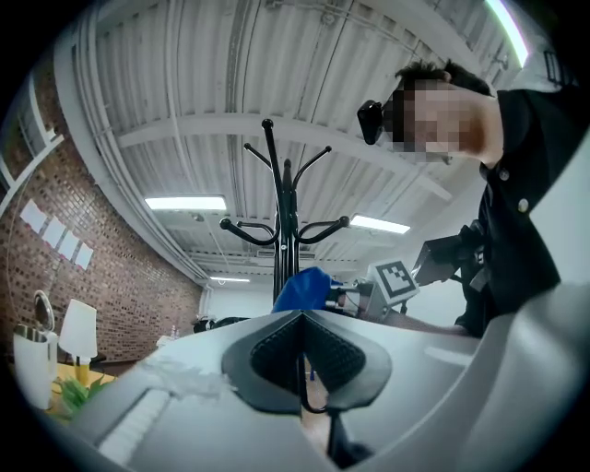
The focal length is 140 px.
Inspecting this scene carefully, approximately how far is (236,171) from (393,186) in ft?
8.316

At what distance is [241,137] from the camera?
1377 millimetres

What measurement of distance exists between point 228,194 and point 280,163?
3.398ft

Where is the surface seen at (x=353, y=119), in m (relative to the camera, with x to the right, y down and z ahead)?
(0.610, -1.420, 1.270)

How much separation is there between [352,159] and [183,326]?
19.703 ft

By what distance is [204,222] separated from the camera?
2292 millimetres

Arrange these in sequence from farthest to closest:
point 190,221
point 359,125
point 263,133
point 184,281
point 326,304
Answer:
point 184,281 → point 190,221 → point 359,125 → point 263,133 → point 326,304

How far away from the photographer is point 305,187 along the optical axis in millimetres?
2098

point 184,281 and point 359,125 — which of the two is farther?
point 184,281

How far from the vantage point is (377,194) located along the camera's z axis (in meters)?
2.205

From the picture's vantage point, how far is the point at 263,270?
479.5 centimetres

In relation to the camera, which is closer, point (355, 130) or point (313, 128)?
point (313, 128)

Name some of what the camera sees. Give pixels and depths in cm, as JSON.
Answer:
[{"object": "cloth", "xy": [303, 286], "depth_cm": 20.4}, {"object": "rack", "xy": [286, 230], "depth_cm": 28.7}]

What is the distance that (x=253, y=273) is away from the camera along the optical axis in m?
4.988

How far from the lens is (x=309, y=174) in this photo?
190.0 cm

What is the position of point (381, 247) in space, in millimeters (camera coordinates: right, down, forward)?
(2304, 227, 3699)

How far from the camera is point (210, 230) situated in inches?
90.33

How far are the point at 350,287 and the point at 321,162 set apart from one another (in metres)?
1.934
